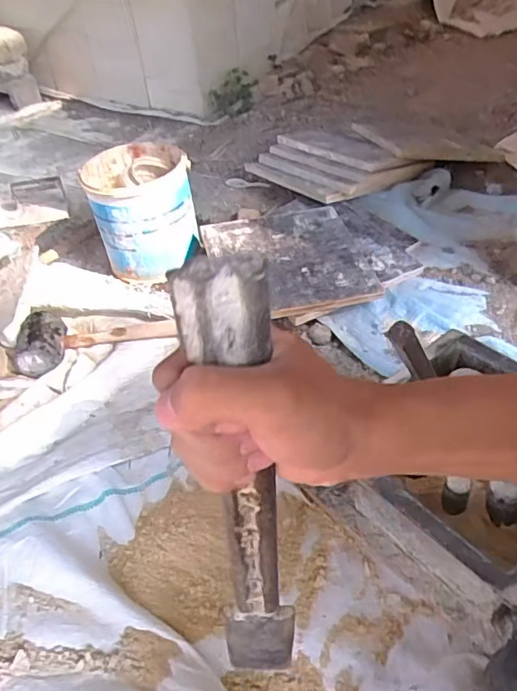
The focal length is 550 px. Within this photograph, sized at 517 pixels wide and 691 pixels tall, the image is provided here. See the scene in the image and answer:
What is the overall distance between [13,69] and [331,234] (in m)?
1.055

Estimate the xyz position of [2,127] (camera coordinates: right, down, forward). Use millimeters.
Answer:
(-680, -578, 1459)

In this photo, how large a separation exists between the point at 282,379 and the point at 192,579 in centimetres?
44.8

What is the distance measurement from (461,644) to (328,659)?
12.8 cm

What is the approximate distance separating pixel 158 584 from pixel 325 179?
77.3 centimetres

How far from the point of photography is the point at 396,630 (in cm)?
55.9

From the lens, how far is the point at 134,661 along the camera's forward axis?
0.542 meters

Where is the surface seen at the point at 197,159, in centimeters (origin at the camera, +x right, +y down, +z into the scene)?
(-14.0, -42.9, 126.9)

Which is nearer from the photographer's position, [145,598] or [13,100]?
[145,598]

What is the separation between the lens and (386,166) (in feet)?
3.501

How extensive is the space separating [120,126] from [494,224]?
3.199ft

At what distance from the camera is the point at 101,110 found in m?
1.513

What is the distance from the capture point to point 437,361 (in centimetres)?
65.4

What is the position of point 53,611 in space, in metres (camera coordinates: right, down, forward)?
(-0.219, 0.283, 0.587)

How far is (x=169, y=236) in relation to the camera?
0.929m

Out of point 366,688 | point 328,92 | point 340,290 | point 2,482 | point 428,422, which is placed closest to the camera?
point 428,422

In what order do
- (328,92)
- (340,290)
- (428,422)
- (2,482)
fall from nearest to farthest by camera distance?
(428,422), (2,482), (340,290), (328,92)

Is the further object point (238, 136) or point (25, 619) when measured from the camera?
point (238, 136)

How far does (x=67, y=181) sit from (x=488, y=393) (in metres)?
1.160

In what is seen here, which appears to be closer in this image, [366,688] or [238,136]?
[366,688]

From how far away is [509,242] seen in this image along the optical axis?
3.236ft

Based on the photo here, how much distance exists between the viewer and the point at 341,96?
151.6 cm

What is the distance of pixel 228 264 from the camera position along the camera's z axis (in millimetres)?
199
